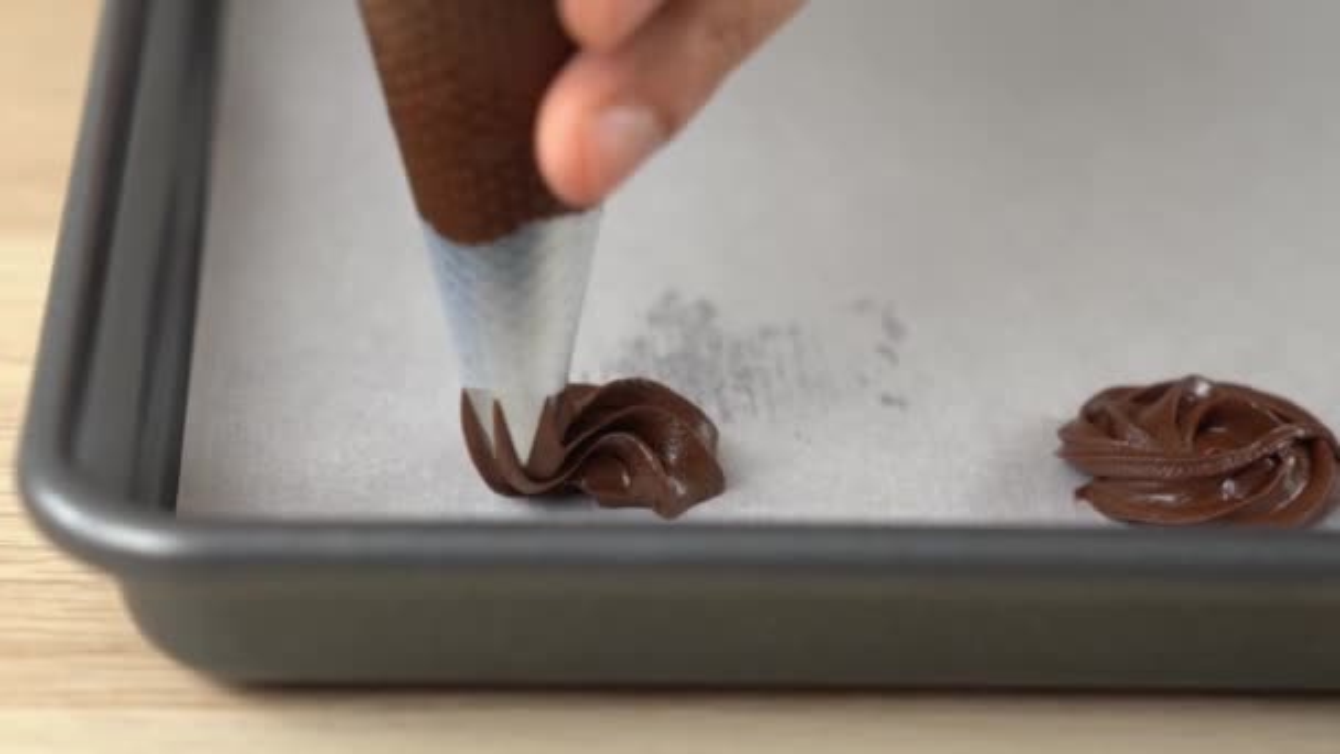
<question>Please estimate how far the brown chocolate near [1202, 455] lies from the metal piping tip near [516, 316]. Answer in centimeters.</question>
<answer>10.7 cm</answer>
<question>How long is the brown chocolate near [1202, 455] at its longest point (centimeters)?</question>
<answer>Probably 4.0 cm.</answer>
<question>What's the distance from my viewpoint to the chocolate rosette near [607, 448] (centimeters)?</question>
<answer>Maybe 40.4 cm.</answer>
